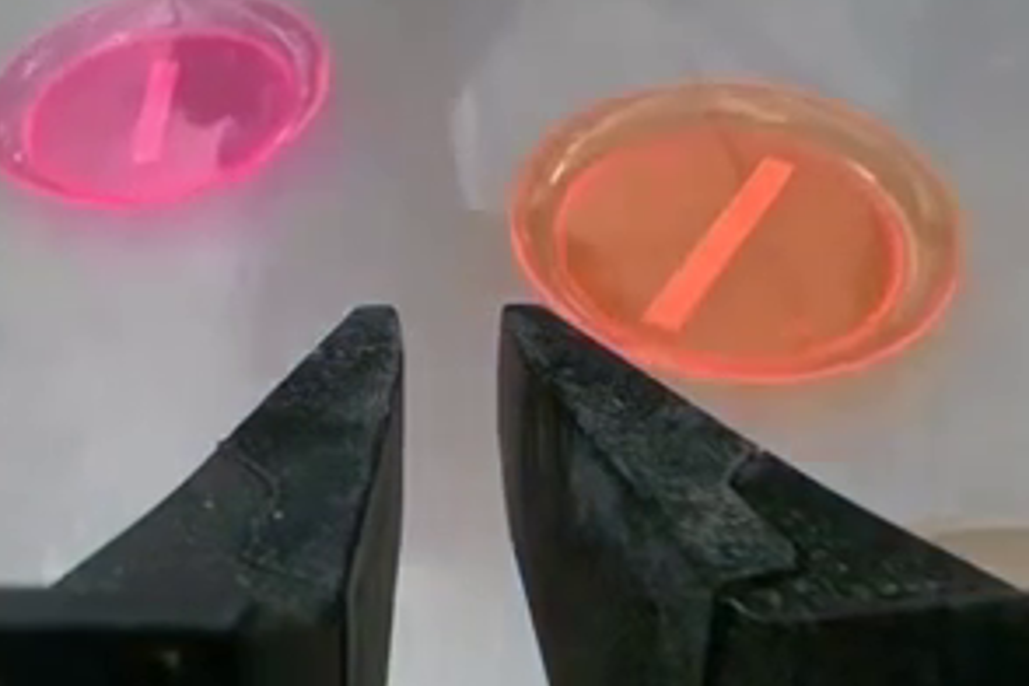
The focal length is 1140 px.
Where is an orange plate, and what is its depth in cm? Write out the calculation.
Pixel: (736, 222)
Edges: (512, 234), (960, 234)
Span in the image = 960 - 512 = 448 px
Real span ≈ 15.8 cm
Distance = focal length · real span / span in the image = 1140 · 15.8 / 448 = 40.2 cm
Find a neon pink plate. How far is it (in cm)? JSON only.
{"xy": [159, 96], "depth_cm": 52.9}
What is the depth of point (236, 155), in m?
0.492
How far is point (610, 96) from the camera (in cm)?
49.8
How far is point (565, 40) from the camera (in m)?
0.534
